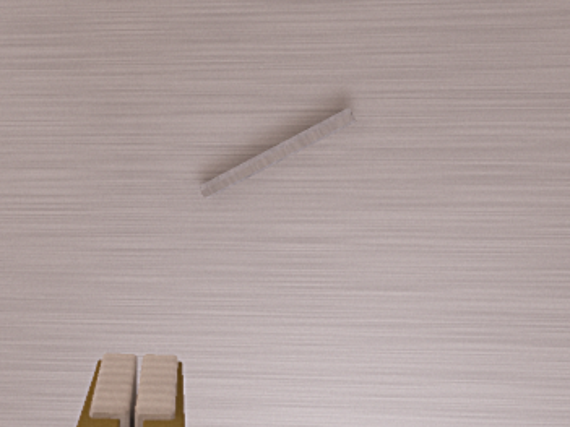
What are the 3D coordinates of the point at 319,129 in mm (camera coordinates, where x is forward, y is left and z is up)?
(188, -7, 19)

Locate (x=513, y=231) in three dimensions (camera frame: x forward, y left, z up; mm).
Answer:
(200, -51, -4)

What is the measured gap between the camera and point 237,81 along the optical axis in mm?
188

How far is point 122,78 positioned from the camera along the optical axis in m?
0.187

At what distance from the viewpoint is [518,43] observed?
0.614 feet

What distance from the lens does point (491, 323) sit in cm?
20.7

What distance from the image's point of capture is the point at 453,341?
0.208 meters

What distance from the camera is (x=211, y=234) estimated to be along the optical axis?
199 mm

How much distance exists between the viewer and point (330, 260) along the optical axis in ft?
0.660

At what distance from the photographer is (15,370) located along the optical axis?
0.208 m

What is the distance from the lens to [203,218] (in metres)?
0.197

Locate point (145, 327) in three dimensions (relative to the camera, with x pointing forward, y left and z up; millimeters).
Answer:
(205, 34, -27)
